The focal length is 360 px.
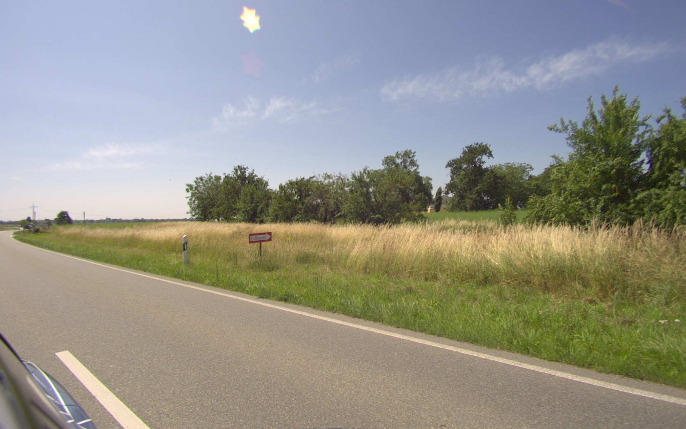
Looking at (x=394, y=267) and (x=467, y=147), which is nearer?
(x=394, y=267)

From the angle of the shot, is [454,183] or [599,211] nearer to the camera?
[599,211]

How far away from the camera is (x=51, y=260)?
599 inches

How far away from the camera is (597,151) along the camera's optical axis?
12483mm

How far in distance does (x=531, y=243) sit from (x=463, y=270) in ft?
9.86

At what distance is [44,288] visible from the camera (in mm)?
8264

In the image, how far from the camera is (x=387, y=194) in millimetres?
23130

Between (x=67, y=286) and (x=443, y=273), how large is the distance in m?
8.81

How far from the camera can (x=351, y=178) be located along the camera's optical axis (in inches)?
864

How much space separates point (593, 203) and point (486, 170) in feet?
172

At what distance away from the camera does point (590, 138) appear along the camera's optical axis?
12000 mm

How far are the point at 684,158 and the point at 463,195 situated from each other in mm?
51523

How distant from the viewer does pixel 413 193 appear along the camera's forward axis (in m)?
72.6

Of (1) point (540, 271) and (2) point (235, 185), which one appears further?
(2) point (235, 185)

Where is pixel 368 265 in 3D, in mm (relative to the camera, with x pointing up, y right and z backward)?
(-1435, 880, -10074)

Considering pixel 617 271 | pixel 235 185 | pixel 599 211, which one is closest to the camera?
pixel 617 271

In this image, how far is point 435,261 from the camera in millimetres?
8602

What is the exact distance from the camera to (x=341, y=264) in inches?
447

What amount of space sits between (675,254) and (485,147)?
178 feet

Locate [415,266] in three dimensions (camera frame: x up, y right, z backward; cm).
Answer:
(-128, 192, -875)

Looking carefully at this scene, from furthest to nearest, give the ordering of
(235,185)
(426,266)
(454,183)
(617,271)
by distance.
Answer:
(454,183), (235,185), (426,266), (617,271)

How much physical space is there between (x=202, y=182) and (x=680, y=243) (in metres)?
55.0

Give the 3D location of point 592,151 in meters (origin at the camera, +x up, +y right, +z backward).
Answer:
(2.08, 8.82, -12.34)
